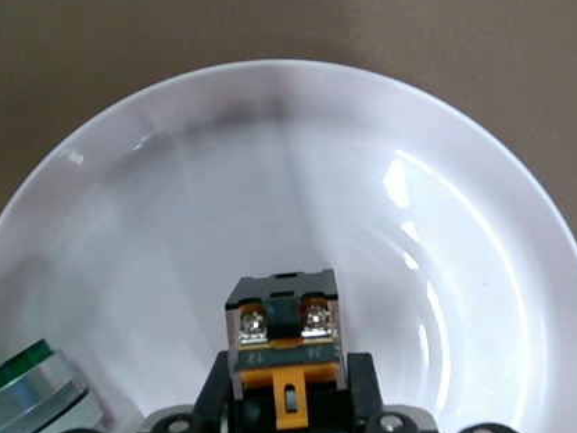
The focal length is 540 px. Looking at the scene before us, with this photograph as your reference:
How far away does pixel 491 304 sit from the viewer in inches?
6.22

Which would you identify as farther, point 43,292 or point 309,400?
point 43,292

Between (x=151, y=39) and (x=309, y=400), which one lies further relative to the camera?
(x=151, y=39)

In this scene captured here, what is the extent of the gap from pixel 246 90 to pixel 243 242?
0.144 ft

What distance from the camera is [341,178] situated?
157 mm

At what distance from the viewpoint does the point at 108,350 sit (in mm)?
165

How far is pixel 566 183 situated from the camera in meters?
0.162

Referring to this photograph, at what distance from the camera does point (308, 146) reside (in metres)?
0.156

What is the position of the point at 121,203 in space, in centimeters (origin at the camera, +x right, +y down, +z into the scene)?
(-4.8, -0.4, 16.0)

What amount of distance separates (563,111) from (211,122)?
0.355ft

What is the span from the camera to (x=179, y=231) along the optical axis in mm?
161

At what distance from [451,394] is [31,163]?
0.147 meters

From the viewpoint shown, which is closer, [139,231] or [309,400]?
[309,400]

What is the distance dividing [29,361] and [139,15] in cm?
10.4

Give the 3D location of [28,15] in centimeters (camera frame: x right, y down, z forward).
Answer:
(-7.9, -6.1, 16.6)

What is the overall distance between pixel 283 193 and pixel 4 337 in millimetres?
88

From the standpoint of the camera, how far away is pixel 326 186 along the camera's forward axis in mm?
157

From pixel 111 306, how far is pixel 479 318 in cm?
10.9

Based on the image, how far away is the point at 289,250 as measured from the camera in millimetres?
160

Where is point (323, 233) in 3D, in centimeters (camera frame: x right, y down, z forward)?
(1.1, 0.5, 15.9)

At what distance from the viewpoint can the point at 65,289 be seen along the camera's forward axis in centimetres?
16.3
